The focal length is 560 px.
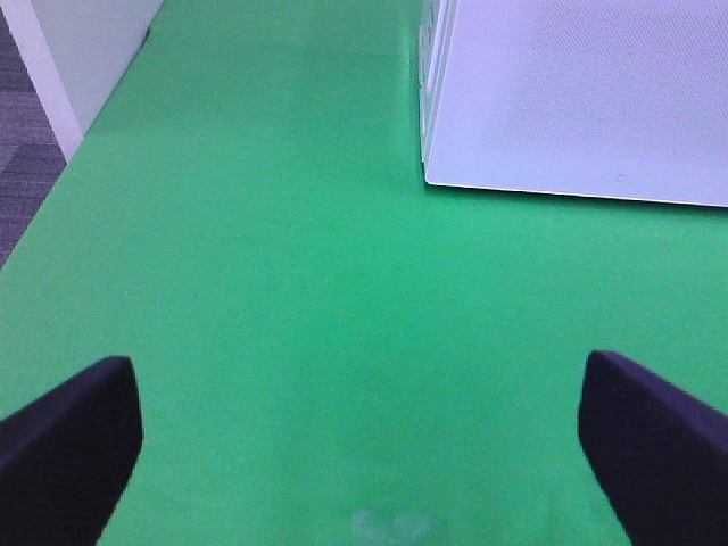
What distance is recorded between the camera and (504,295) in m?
0.448

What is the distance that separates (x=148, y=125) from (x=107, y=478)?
0.522 meters

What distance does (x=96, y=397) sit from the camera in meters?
0.101

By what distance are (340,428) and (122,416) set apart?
27.5cm

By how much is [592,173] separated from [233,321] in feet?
1.078

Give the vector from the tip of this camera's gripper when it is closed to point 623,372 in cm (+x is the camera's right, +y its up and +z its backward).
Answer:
(4.9, 0.8, 1.5)

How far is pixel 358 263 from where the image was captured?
1.523ft

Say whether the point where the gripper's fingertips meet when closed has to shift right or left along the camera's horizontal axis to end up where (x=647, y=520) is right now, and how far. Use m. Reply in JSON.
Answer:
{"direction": "right", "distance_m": 0.050}

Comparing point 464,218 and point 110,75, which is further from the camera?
point 110,75

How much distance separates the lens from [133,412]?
0.117 metres

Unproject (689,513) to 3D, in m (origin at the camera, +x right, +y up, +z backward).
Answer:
(0.051, -0.041, -0.087)

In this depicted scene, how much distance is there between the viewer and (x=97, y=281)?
0.440m

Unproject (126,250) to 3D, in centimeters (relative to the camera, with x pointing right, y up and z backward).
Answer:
(-19.3, -0.2, -46.3)

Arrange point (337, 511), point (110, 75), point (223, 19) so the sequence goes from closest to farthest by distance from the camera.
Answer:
point (337, 511) → point (110, 75) → point (223, 19)

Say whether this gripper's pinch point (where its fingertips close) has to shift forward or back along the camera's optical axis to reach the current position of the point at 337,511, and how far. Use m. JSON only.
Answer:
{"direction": "forward", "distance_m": 0.216}

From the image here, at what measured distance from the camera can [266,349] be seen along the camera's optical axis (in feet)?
1.335

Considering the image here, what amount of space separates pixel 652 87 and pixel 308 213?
0.958ft

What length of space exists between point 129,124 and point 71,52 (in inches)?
3.21

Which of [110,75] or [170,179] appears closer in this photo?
[170,179]

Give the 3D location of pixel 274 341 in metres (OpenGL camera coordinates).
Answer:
(-0.064, -0.069, -0.411)

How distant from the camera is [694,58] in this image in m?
0.415

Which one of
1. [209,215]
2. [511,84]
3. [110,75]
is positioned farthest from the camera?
[110,75]

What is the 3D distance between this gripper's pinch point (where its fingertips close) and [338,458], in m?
0.258

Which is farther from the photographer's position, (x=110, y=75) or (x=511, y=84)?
(x=110, y=75)

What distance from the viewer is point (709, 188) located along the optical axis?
0.499 metres

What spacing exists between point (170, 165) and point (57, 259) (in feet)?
0.439

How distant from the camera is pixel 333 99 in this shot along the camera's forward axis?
615 mm
